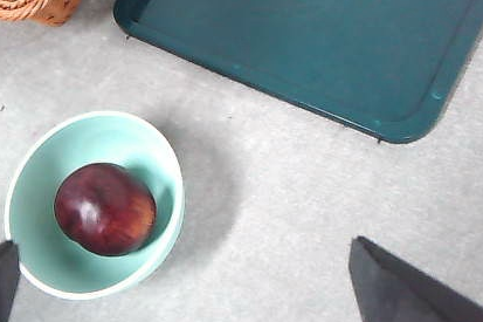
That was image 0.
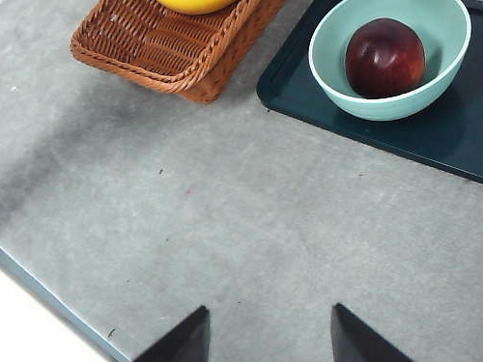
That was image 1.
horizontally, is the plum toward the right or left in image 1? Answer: right
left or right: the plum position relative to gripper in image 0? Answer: left
